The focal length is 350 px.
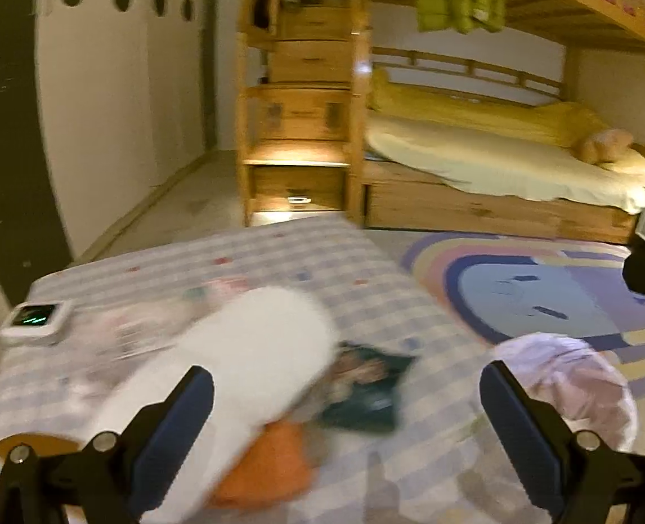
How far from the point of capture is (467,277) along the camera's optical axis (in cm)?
110.3

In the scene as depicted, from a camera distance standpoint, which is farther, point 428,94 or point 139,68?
point 428,94

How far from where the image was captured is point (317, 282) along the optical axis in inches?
13.63

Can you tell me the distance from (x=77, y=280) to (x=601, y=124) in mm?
2878

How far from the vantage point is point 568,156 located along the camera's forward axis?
1617mm

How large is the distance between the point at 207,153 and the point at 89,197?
1360 millimetres

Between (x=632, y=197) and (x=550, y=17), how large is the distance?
131.6 centimetres

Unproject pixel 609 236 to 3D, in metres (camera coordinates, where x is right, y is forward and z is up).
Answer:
(1.456, 1.319, 0.150)

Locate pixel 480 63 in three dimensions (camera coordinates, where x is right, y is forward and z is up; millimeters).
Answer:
(1190, 2171, 1566)

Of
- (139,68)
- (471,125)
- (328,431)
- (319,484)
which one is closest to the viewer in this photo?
(319,484)

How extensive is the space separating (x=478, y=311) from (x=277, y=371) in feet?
2.995

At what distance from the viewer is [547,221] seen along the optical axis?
131.5cm

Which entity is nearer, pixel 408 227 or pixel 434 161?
pixel 434 161

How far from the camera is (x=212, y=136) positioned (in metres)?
2.460

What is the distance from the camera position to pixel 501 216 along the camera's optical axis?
1.325 meters

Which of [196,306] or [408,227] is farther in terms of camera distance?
[408,227]

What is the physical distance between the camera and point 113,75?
1148 millimetres

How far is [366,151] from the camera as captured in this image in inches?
50.14

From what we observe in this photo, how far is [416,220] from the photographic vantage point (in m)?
1.365

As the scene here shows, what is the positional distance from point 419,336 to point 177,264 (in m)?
0.274

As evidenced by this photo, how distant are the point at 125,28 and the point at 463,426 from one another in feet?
5.892

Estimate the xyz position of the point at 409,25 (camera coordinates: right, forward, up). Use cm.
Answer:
(61.2, 209.6, 178.5)

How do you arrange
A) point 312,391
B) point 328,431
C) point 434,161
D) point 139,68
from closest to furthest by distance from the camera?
point 328,431 < point 312,391 < point 434,161 < point 139,68
